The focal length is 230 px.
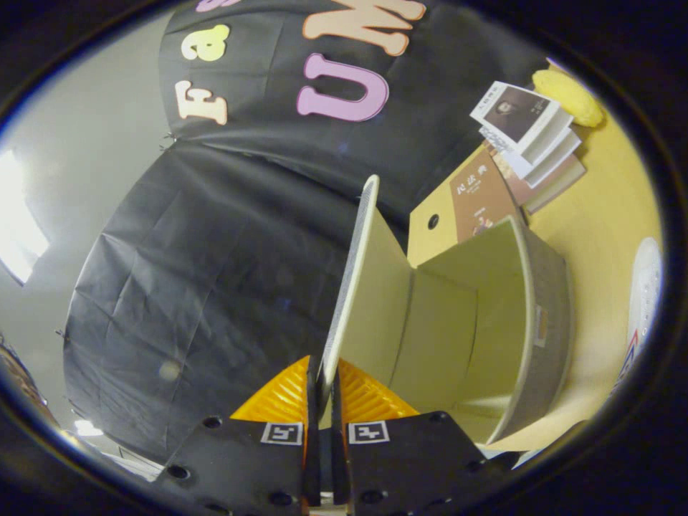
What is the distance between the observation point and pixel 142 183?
79.7 centimetres

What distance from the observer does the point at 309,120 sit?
0.76 m

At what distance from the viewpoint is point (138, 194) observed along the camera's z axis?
2.540 ft

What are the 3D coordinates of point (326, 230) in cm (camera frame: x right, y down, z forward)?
(-7.1, -13.1, 96.5)

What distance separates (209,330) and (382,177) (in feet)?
3.21

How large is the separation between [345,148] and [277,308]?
0.76 metres

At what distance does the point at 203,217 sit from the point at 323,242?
1.696 ft

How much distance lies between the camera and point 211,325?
0.70 meters

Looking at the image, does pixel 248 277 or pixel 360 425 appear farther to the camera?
pixel 248 277

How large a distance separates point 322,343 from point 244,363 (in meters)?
0.29

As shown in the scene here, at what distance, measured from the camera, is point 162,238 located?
2.472ft

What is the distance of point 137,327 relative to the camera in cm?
59.7

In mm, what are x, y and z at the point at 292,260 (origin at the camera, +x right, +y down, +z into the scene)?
(-193, 10, 871)

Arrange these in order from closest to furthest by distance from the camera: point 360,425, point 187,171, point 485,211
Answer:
point 360,425
point 485,211
point 187,171

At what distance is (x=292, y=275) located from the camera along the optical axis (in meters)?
0.85

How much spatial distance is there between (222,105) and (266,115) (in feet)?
0.73

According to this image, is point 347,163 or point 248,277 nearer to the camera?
point 248,277

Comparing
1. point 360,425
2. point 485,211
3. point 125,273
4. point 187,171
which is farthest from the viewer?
point 187,171

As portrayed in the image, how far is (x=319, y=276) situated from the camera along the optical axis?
87.6cm

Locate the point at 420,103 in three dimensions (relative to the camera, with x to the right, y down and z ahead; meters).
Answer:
(0.268, -0.591, 0.589)

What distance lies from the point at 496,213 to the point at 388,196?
69.2 centimetres

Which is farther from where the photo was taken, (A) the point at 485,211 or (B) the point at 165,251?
(B) the point at 165,251

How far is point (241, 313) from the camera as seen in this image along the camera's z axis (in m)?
0.75
